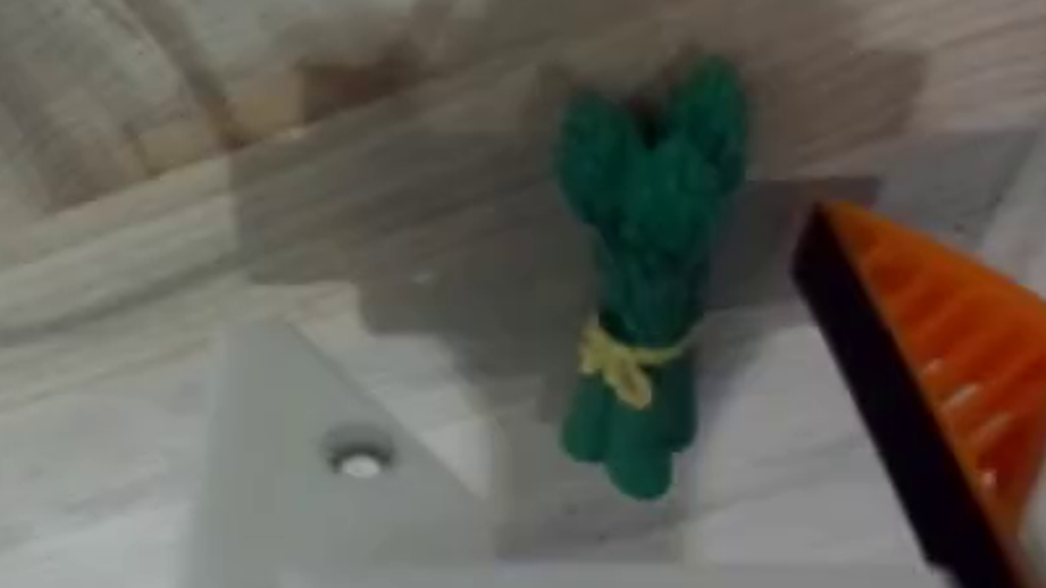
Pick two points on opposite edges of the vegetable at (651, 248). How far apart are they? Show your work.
True span ≈ 8.3 cm
Edge pixels: (651, 92), (651, 497)
Span in pixels = 497 − 92 = 405 px
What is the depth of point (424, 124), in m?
0.184
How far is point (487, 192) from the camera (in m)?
0.194
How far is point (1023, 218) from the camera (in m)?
0.203
